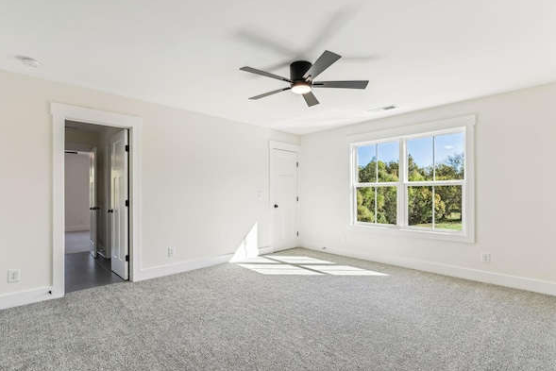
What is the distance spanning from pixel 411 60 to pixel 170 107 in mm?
3224

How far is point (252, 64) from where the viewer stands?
2894 millimetres

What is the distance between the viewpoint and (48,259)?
10.6ft

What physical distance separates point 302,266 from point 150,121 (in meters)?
3.16

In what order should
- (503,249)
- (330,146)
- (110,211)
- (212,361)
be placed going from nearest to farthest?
(212,361)
(503,249)
(110,211)
(330,146)

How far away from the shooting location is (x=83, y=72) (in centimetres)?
308

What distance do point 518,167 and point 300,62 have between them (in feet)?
10.0

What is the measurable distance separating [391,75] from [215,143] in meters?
2.86

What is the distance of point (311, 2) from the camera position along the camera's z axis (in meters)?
1.97

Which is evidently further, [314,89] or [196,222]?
[196,222]

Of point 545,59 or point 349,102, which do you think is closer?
point 545,59

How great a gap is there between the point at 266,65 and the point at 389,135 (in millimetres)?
2770

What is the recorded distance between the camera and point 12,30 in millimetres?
2292

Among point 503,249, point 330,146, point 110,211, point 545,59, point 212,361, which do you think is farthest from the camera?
point 330,146

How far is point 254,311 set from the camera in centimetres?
291

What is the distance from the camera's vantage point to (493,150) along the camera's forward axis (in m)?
3.80

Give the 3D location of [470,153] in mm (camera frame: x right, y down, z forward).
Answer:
(2651, -440, 3981)

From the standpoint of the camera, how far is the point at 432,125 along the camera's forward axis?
4331 millimetres

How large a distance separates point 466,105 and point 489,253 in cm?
203

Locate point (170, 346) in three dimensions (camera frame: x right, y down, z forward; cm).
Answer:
(-84, 126, 222)

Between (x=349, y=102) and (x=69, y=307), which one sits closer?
(x=69, y=307)

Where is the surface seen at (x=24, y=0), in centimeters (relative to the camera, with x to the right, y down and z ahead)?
(-168, -122, 194)

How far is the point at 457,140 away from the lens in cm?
419
